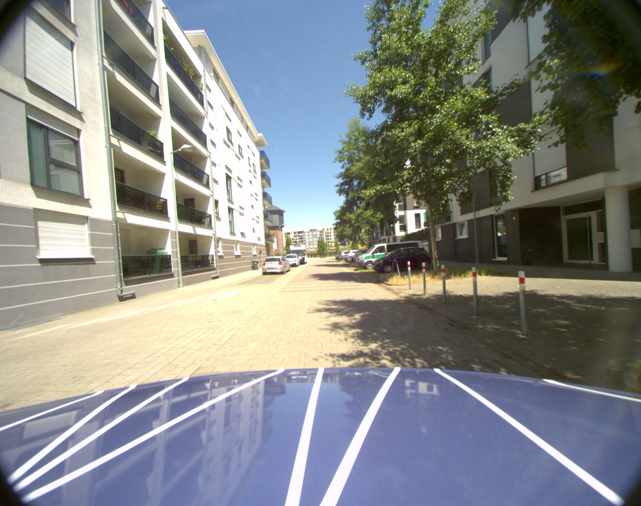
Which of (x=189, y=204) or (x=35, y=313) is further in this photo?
(x=189, y=204)

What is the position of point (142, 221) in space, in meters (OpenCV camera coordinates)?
(-7.70, -1.46, 9.67)

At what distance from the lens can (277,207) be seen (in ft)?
243

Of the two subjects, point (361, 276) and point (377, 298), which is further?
point (361, 276)

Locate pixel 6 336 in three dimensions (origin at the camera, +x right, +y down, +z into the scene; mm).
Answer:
(-7463, 1915, 5329)

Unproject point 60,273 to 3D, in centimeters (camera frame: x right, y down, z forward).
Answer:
(-758, 52, 654)

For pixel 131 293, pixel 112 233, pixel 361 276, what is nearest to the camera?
pixel 112 233

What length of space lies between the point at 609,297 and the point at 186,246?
19782mm

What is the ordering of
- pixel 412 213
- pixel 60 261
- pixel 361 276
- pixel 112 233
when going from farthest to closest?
pixel 412 213
pixel 361 276
pixel 112 233
pixel 60 261

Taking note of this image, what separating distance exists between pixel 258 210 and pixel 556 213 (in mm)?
26629

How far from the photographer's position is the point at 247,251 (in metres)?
23.2

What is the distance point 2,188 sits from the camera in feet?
17.8

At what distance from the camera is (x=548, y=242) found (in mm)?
11813

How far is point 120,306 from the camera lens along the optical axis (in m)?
8.23

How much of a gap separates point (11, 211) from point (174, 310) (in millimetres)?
4442

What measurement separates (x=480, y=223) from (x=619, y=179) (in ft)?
22.5

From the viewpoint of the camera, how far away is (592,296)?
565 centimetres

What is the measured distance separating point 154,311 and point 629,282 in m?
14.6

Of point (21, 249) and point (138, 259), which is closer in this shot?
point (21, 249)

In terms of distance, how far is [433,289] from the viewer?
8320 millimetres

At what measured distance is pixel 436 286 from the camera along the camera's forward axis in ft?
28.8

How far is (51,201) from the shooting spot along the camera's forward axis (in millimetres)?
6400

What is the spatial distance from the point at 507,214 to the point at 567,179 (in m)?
3.74
